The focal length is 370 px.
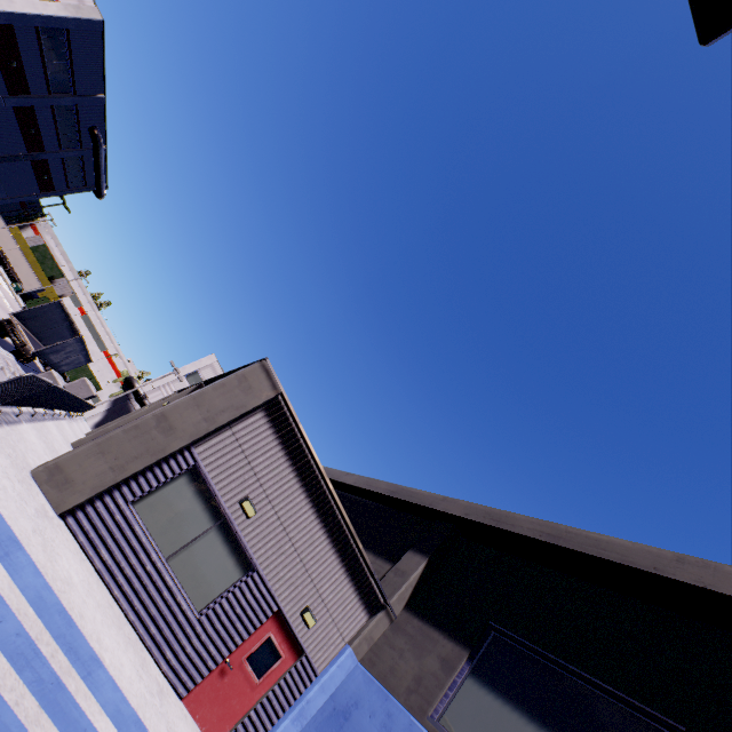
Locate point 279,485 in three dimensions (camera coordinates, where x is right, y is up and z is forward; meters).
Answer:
(-2.25, -3.12, 9.55)

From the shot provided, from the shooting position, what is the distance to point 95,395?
58.1ft

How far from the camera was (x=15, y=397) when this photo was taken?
657cm

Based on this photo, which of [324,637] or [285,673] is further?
[324,637]

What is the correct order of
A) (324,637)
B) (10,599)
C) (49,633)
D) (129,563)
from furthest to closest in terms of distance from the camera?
(324,637) → (129,563) → (49,633) → (10,599)

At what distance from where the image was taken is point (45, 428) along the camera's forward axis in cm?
1055

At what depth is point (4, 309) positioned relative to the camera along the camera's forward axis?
35344mm

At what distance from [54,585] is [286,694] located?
6945mm

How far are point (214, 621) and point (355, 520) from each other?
27.5 ft

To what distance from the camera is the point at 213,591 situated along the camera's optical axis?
8516mm

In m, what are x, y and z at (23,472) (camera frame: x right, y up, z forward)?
(-6.04, -1.88, 6.45)

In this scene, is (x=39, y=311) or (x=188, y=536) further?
(x=39, y=311)

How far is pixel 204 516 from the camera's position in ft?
28.2

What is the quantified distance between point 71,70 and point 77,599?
138ft

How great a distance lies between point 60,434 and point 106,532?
724 centimetres

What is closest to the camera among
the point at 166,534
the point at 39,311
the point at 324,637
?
the point at 166,534

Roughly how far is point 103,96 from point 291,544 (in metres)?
44.1

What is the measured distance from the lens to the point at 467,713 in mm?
7949

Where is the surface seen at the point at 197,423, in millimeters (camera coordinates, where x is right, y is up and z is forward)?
(-3875, -1327, 8406)

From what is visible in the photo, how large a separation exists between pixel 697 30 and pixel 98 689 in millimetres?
11245

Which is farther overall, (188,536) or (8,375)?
(188,536)

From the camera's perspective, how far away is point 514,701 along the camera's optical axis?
7785 millimetres

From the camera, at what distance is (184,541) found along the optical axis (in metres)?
8.30
